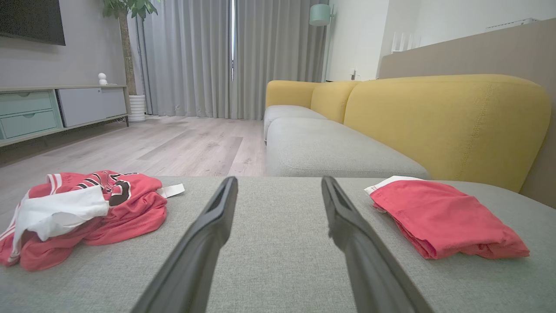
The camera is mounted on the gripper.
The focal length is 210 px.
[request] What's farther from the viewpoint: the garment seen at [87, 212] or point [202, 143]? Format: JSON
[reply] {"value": "point [202, 143]"}
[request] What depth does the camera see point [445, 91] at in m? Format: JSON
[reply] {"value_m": 0.77}
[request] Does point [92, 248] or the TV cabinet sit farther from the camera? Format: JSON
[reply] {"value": "TV cabinet"}
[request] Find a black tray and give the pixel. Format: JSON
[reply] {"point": null}
